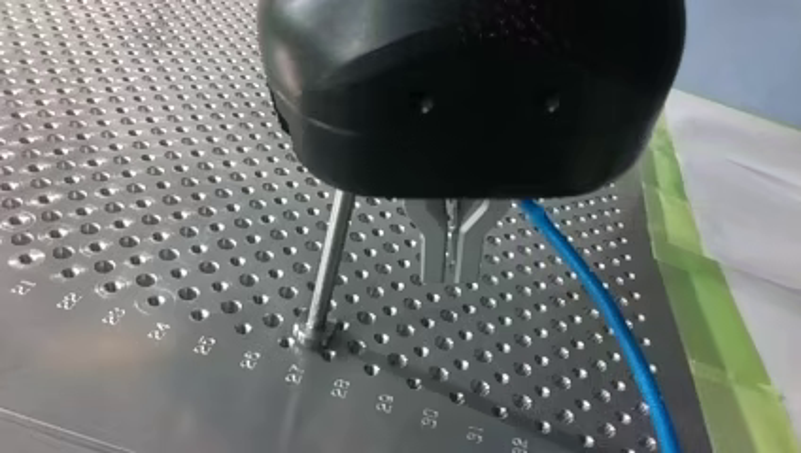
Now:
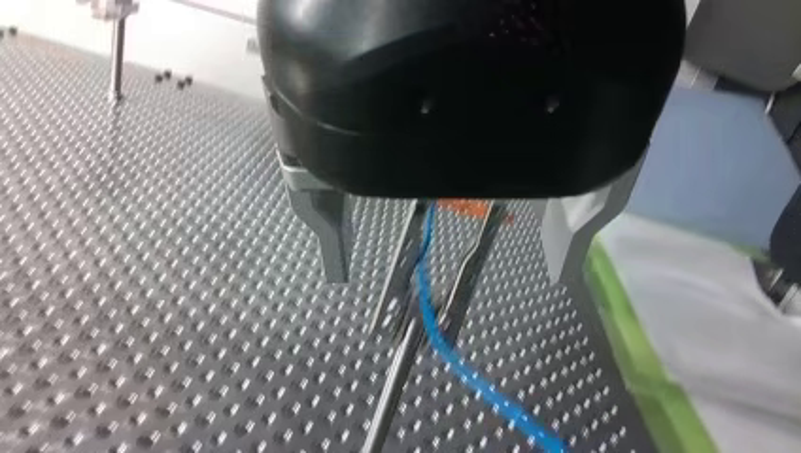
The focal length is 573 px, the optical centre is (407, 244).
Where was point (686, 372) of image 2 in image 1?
[728, 252]
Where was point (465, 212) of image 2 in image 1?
hidden
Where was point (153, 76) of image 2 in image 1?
out of view
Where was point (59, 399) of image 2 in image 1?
[53, 199]
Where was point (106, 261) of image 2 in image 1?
[122, 89]
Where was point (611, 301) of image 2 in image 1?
[659, 177]
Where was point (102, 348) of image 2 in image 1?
[104, 162]
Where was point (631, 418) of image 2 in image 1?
[650, 285]
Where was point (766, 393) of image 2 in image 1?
out of view
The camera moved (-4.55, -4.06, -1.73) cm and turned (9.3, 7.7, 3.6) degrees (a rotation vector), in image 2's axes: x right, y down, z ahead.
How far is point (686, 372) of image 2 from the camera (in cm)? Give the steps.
Match in image 1: (728, 252)
Lens distortion: small
With the camera's turn undone = (728, 252) rotated by (-9.3, -7.7, -3.6) degrees = (639, 326)
Parallax in x = 639 − 686 = -47 px
Pixels from centre = 639 − 407 = 232 px
Depth = (focal length × move right − pixels from centre × move ahead) / parallax = (573 × (-4.55) − 232 × (-1.73)) / (-47) = (-2607.15 − (-401.36)) / (-47) = -2205.79 / (-47) = 46.9 cm
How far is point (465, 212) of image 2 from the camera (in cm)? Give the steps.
Match in image 1: hidden, so can't triangulate
Estimated depth ≈ 65.4 cm
